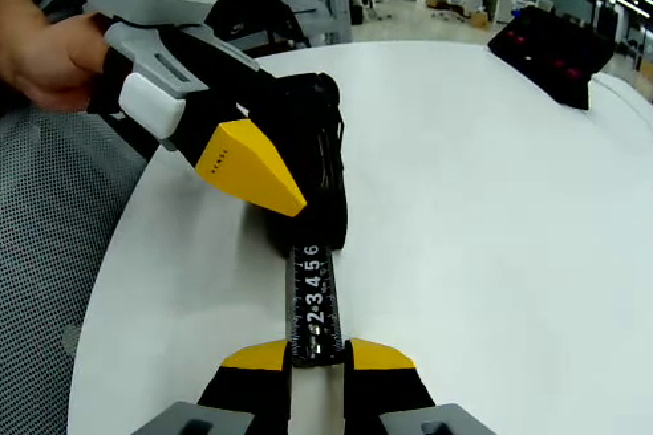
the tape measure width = 2 cm
